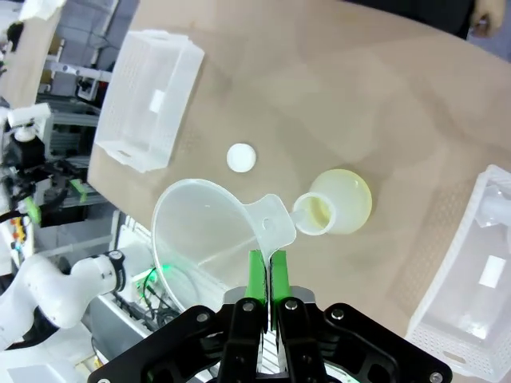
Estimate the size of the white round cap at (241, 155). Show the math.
Physical size: about 5.3 cm
Edges: (241, 143), (241, 171)
Size in pixels = 171 - 143 = 28 px
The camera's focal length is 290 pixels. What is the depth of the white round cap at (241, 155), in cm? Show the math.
Distance = focal length * physical size / size in pixels = 290 * 5.3 / 28 = 54.9 cm
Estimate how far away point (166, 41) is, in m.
0.553
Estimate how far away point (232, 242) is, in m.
0.193
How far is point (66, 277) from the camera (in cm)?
59.5
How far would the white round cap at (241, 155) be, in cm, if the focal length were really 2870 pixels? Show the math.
Distance = focal length * physical size / size in pixels = 2870 * 5.3 / 28 = 543.2 cm
